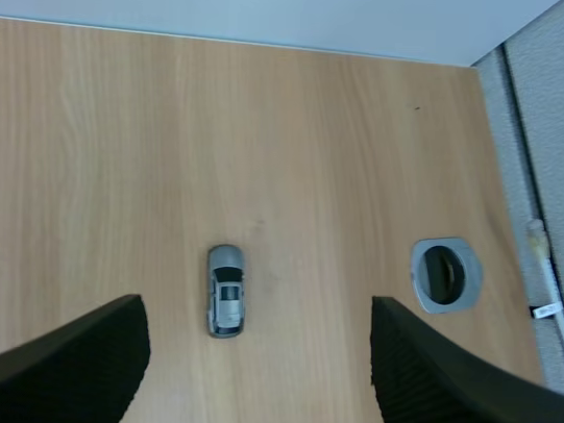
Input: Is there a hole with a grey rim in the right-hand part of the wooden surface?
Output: Yes, there is a grey-rimmed hole on the right side of the surface.
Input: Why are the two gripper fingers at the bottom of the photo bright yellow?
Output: They're black, not yellow.
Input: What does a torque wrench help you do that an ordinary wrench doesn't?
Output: It lets you tighten a bolt to a specific amount of turning force.
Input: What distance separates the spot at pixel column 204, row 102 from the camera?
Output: roughly 0.339m
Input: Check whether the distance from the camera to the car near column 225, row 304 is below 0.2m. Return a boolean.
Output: false
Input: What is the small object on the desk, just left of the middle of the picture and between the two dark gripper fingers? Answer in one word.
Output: Car
